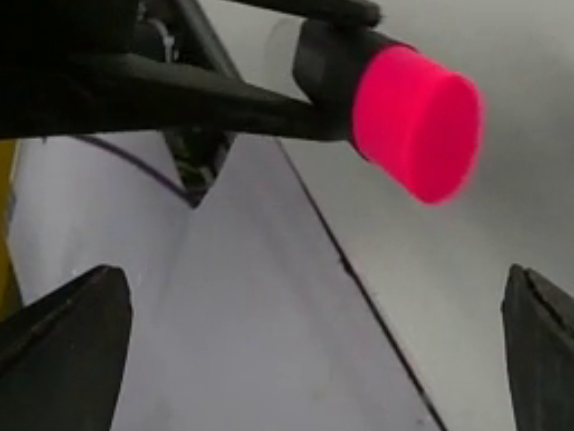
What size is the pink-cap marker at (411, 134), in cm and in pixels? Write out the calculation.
True span ≈ 2.3 cm
Edges: (391, 173), (446, 68)
Span in the image = √((446 − 391)² + (173 − 68)²) = 119 px
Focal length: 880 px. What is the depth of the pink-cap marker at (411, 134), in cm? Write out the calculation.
Distance from the camera = focal length × true span / span in the image = 880 × 2.3 / 119 = 17.0 cm
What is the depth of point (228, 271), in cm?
66.8
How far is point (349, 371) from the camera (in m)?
0.537
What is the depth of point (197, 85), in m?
0.220
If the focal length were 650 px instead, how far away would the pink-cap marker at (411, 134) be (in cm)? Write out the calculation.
Distance from the camera = focal length × true span / span in the image = 650 × 2.3 / 119 = 12.6 cm
